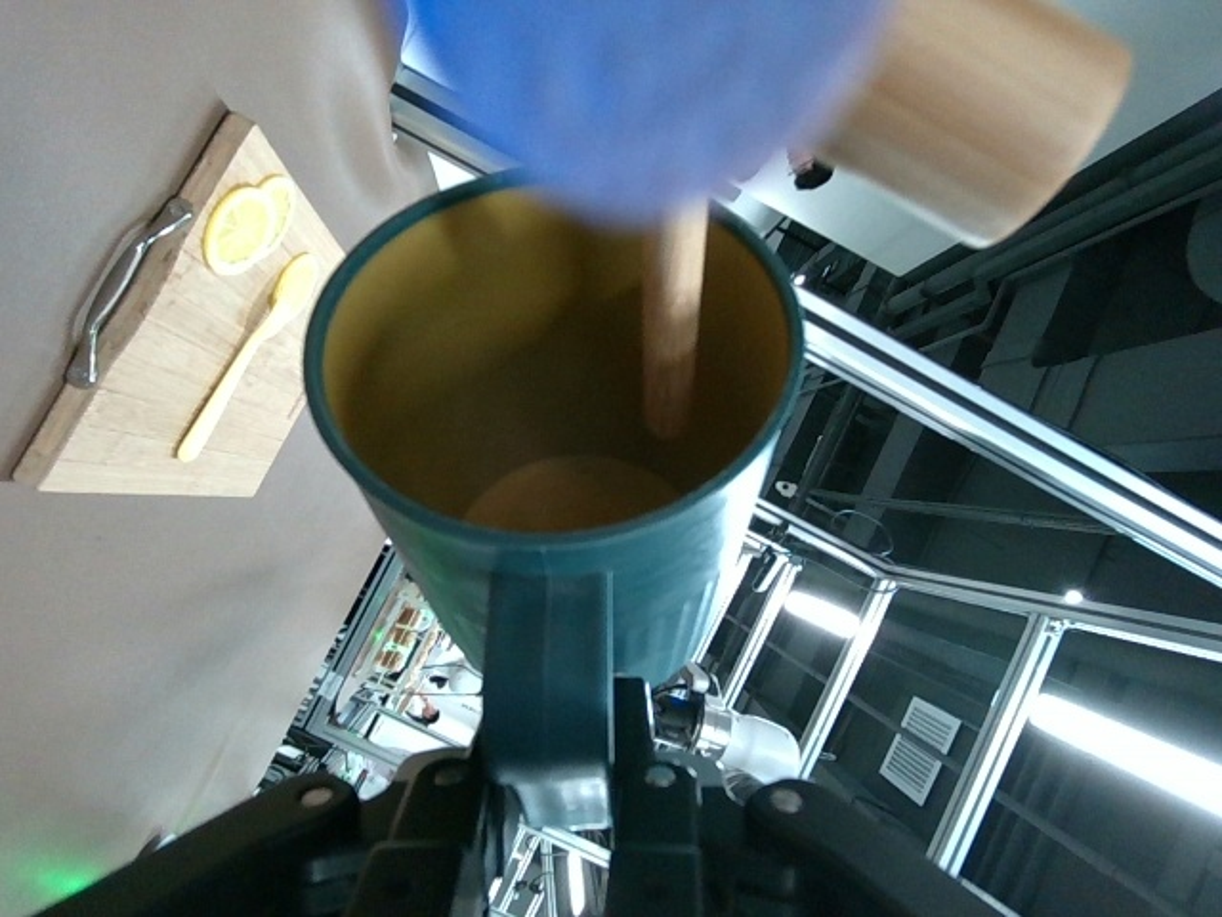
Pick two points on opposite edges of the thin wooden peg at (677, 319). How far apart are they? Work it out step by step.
Real size ≈ 1.0 cm
Edge pixels: (643, 317), (698, 321)
Size in the image = √((698 − 643)² + (321 − 317)²) = 55 px
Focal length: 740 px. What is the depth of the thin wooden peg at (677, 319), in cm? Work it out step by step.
Depth = focal length × real size ÷ size in the image = 740 × 1.0 ÷ 55 = 13.5 cm
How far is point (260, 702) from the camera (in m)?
1.275
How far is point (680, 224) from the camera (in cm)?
11.3
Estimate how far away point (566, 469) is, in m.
0.190
